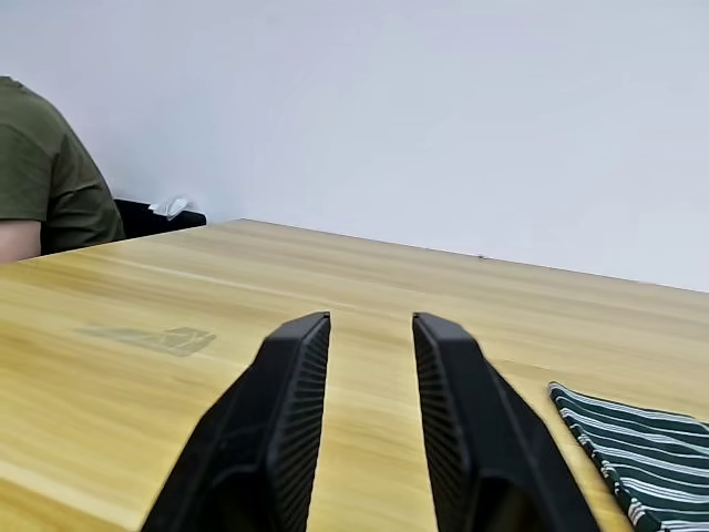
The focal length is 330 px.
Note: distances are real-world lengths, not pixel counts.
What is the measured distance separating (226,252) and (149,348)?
0.33m

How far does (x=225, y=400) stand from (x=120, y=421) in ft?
0.80

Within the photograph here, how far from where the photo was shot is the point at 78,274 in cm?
44.8

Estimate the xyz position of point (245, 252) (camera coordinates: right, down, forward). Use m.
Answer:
(-0.217, -0.069, 0.635)

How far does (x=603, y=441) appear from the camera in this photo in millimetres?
274

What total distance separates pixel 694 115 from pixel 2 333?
1.10 meters

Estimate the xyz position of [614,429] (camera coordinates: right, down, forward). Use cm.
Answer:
(21.9, 12.1, 28.8)

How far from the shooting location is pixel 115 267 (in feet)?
1.59

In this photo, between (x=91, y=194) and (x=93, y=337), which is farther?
(x=91, y=194)

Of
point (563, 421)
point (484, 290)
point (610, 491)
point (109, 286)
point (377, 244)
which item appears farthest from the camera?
point (377, 244)

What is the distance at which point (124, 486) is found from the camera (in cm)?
20.2

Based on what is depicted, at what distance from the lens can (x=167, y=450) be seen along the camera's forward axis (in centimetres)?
22.7

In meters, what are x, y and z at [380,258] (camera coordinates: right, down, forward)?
(0.044, -0.063, 0.713)

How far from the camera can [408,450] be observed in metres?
0.25

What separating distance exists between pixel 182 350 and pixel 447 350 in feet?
1.05

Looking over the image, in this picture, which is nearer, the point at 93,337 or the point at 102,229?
the point at 93,337

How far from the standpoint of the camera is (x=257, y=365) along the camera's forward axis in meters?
0.07

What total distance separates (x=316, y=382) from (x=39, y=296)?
465 millimetres

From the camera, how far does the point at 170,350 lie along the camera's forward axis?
0.32 meters

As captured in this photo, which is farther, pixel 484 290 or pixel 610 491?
pixel 484 290

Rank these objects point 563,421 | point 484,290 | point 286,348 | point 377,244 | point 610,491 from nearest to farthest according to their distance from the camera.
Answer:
point 286,348 → point 610,491 → point 563,421 → point 484,290 → point 377,244

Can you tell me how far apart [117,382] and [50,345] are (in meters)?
0.09

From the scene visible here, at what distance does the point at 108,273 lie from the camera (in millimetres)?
464
